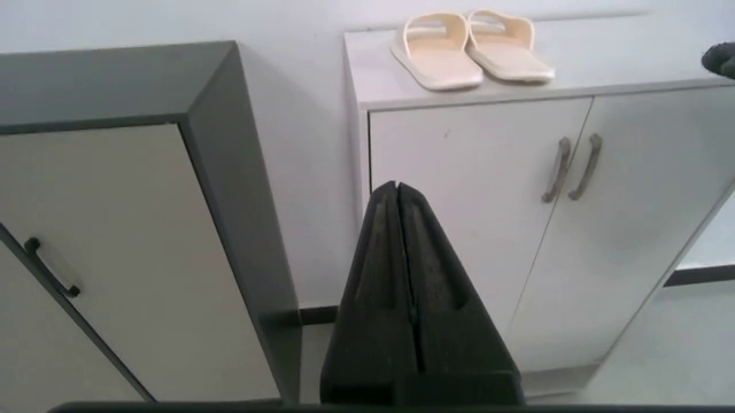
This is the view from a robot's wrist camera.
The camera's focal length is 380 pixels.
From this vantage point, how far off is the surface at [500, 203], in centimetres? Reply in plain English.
Seen from the camera, the surface at [500, 203] lies at a depth of 40.8 cm.
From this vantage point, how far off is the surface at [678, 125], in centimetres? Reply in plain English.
Seen from the camera, the surface at [678, 125] lies at a depth of 35.8 cm.
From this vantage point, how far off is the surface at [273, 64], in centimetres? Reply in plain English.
Seen from the camera, the surface at [273, 64] lies at a depth of 51.5 cm.
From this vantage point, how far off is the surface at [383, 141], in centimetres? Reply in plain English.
Seen from the camera, the surface at [383, 141] lies at a depth of 34.5 cm.
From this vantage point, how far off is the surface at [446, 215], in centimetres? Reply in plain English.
Seen from the camera, the surface at [446, 215] lies at a depth of 41.1 cm.
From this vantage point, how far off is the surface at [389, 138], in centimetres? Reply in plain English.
Seen from the camera, the surface at [389, 138] lies at a depth of 34.3 cm.
